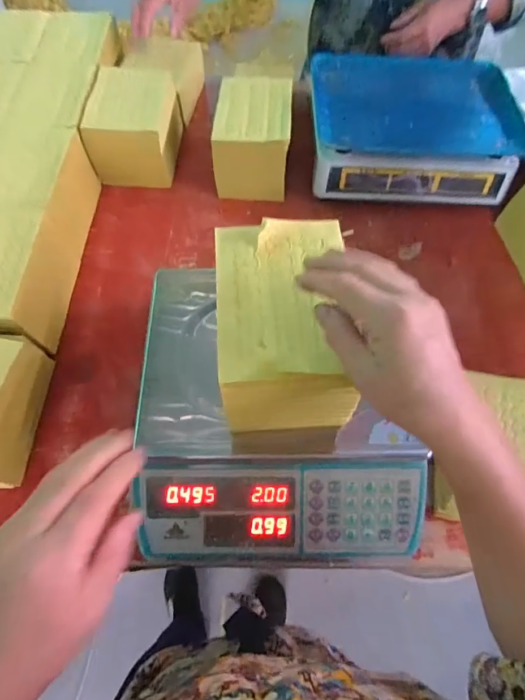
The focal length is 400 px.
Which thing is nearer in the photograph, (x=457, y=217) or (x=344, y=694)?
(x=344, y=694)

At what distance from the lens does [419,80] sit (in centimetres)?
67.4

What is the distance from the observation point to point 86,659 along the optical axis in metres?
0.91

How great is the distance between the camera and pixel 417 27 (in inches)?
29.30

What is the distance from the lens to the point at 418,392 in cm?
24.4

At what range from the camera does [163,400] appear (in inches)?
16.64

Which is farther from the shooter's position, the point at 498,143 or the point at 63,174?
the point at 498,143

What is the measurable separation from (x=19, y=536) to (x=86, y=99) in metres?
0.63

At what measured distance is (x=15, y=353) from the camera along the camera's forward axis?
1.390 feet

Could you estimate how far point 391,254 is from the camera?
2.098 feet

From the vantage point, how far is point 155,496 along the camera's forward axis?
40.3 cm

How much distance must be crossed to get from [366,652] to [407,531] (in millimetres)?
937

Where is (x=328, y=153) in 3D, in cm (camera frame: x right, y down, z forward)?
(10.0, -29.9, 60.8)

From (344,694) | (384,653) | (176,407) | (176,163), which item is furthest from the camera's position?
(384,653)

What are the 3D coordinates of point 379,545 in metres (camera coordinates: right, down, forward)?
(0.121, 0.202, 0.414)

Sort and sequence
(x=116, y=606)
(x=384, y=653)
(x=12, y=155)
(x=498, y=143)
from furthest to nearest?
1. (x=384, y=653)
2. (x=116, y=606)
3. (x=498, y=143)
4. (x=12, y=155)

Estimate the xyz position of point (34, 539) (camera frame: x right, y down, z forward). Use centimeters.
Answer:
(-13.4, 11.1, 23.4)

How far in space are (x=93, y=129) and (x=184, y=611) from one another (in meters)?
1.16

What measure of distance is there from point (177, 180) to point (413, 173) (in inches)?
15.41

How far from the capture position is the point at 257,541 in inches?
16.19

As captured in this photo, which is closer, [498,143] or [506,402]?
[506,402]

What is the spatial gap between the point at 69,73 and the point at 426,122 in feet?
1.87

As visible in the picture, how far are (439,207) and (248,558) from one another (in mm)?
616
